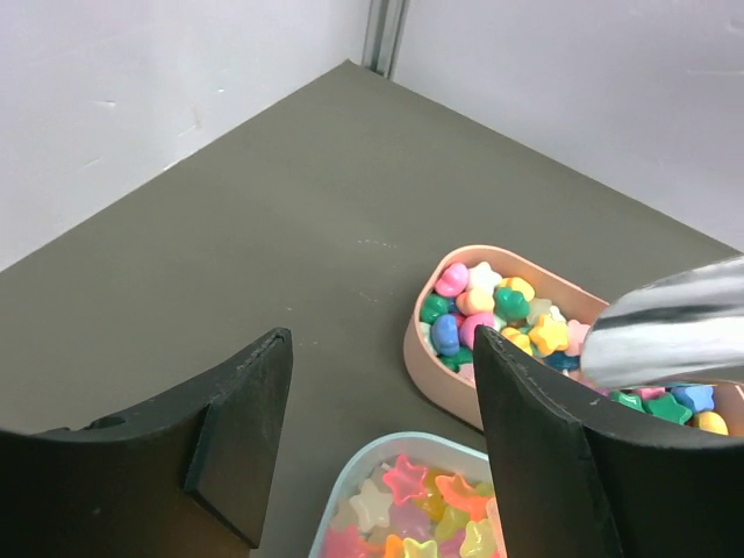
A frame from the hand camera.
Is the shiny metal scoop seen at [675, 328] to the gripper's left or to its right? Right
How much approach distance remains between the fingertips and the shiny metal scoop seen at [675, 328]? About 0.033 m
